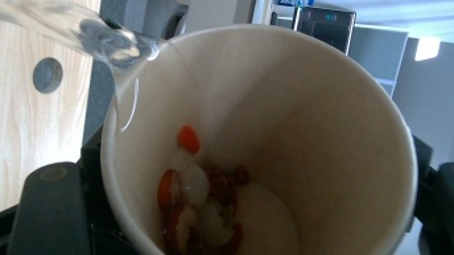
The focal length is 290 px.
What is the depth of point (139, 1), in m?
1.626
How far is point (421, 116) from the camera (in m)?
2.270
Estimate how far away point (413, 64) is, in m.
2.246
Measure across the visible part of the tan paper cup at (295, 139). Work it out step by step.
Physical size ≈ 7.5 cm
Endpoints: (103, 138), (411, 140)
Size in the image = √((411 − 103)² + (140 − 138)²) = 308 px
